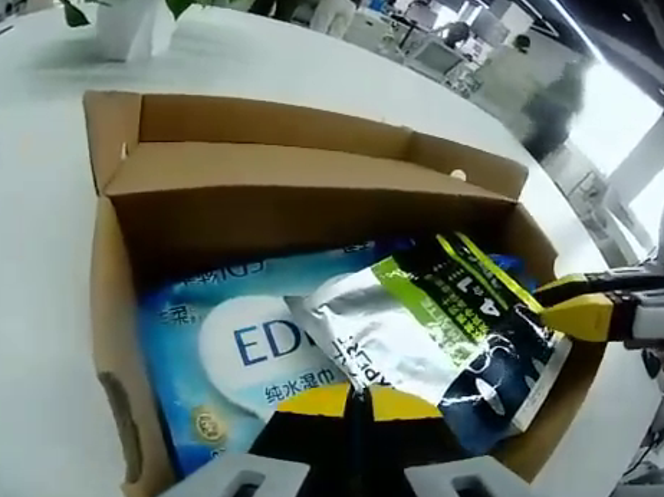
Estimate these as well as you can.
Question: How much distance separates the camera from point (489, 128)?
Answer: It's about 77.8 cm away.

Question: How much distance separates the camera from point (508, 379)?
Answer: It's about 13.3 cm away.

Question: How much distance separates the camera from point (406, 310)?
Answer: It's about 14.6 cm away.

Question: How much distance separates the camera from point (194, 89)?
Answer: It's about 31.0 cm away.

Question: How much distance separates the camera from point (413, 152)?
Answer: It's about 33.7 cm away.

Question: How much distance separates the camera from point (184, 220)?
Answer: It's about 11.4 cm away.

